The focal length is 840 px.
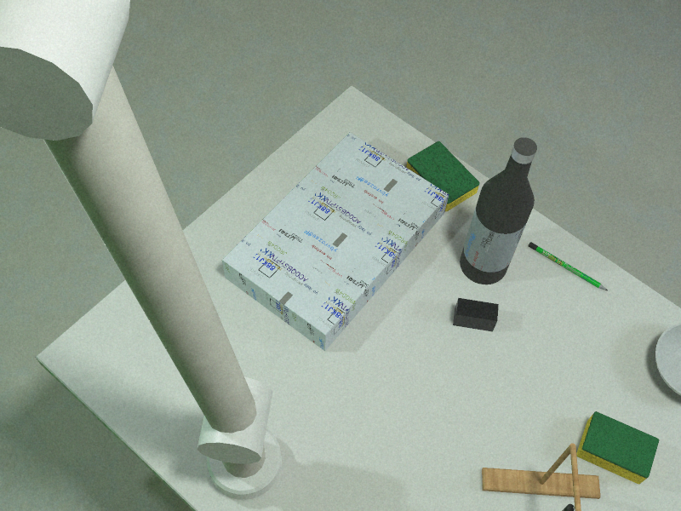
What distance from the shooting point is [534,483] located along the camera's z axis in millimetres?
1146

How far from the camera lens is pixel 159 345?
1.246 m

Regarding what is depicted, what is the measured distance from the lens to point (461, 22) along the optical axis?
8.163ft

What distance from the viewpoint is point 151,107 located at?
7.499ft

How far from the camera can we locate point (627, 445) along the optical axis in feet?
3.780

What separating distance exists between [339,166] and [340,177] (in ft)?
0.072

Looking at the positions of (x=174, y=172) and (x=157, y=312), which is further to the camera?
(x=174, y=172)

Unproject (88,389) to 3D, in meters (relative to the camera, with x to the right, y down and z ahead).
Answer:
(-0.362, 0.193, 1.207)

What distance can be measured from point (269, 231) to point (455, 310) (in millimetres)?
308

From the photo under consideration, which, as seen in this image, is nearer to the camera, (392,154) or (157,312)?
(157,312)

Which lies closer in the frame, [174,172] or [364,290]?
[364,290]

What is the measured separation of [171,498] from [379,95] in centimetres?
120.6

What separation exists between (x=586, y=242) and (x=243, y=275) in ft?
3.791

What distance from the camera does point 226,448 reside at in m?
0.968

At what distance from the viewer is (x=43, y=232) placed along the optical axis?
2.074m

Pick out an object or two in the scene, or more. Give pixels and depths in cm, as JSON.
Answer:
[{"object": "sponge", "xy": [618, 448], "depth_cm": 115.0}, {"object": "pen", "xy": [566, 266], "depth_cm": 132.8}, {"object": "bottle", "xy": [500, 218], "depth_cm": 115.6}]

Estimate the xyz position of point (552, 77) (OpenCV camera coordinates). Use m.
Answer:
(0.605, -0.508, 2.389)

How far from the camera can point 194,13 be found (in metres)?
2.473
